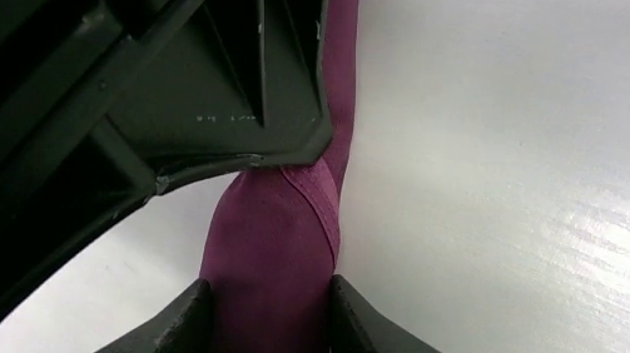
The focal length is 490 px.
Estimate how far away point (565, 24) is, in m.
0.134
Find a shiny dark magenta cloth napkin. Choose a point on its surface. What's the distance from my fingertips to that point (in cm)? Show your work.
Where the fingertips would meet: at (265, 287), depth ~ 14.9 cm
Shiny dark magenta cloth napkin: at (273, 235), depth ~ 13.5 cm
Forward = object depth - fingertip depth = 13.5 - 14.9 = -1.4 cm
Right of the fingertips ~ 0.2 cm
Down from the fingertips ~ -1.6 cm
Total distance = sqrt(forward**2 + right**2 + down**2) = sqrt((-1.4)**2 + 0.2**2 + (-1.6)**2) = 2.1 cm
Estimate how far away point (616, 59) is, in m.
0.127
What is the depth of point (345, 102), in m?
0.154
